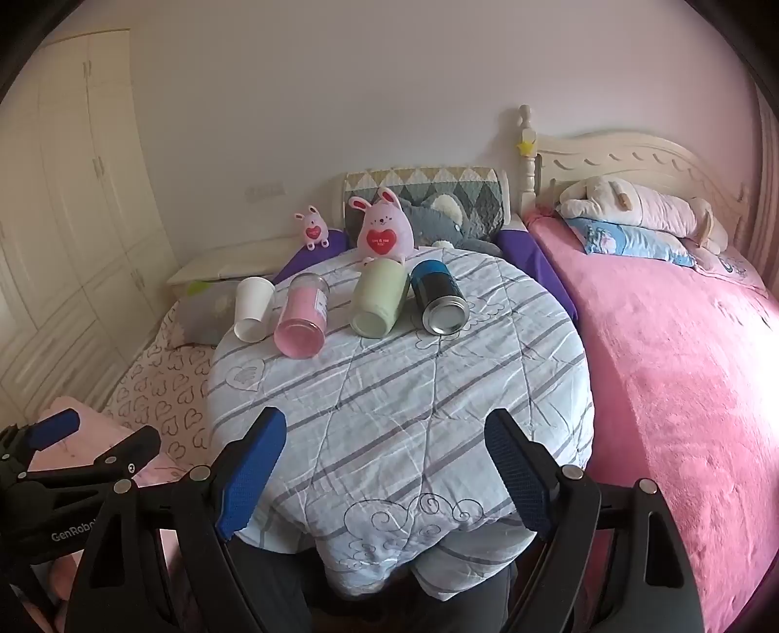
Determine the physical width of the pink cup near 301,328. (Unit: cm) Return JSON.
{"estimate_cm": 6.1}

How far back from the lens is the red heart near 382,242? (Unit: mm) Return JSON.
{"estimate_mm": 562}

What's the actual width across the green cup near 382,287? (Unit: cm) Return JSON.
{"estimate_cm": 7.1}

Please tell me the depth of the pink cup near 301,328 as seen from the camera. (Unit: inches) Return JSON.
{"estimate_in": 14.8}

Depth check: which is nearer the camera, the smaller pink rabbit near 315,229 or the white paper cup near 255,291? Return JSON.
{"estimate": "white paper cup"}

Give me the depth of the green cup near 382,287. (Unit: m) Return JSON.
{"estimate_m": 0.412}

